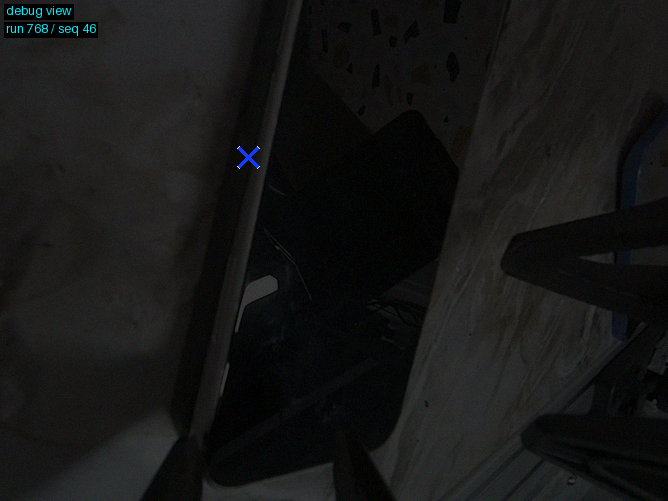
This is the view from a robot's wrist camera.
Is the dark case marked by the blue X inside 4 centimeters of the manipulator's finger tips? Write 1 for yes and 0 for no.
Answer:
0
